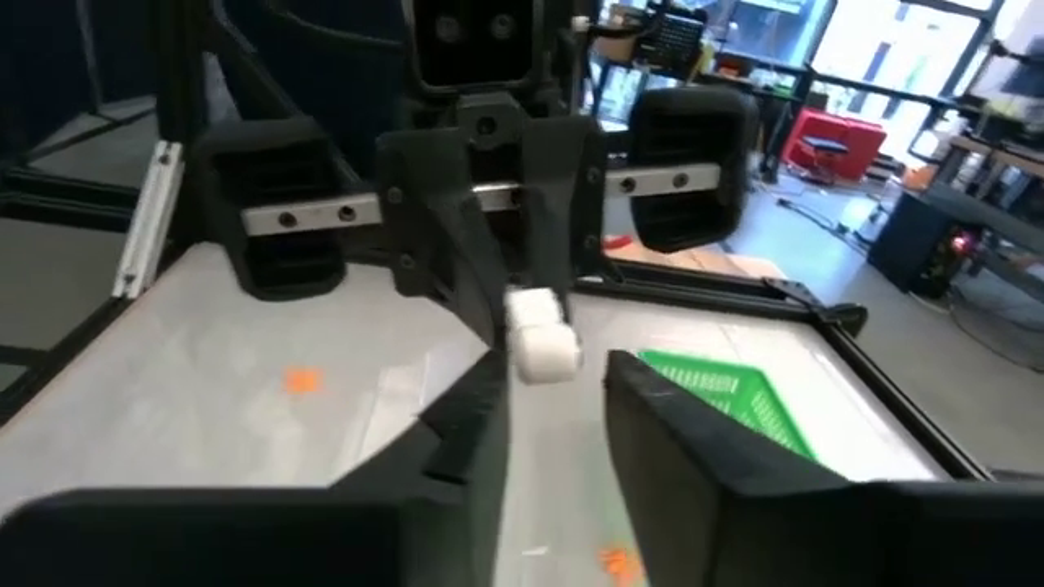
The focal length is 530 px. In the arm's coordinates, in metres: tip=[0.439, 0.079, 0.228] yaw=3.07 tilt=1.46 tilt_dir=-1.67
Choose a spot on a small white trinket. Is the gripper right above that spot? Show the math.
Small white trinket: pixel (542, 346)
Where the gripper would land: below the image
Error right in the image ≈ -0.006 m
Error up in the image ≈ 0.012 m
Image right, in the arm's axes = (cos(yaw), sin(yaw)) = (cos(3.07), sin(3.07)) = (-0.997, 0.072)
Image up, in the arm's axes = (-sin(yaw), cos(yaw)) = (-0.072, -0.997)
Move = error right · image right + error up · image up = -0.006 · (-0.997, 0.072) + 0.012 · (-0.072, -0.997) = (0.005, -0.012) m
New position = tip + move = (0.439, 0.079) + (0.005, -0.012) = (0.444, 0.067) m
Distance to move = √(0.005² + (-0.012)²) = 0.013 m
Lined up (within 0.02 m)? 0.013 < 0.02, so yes
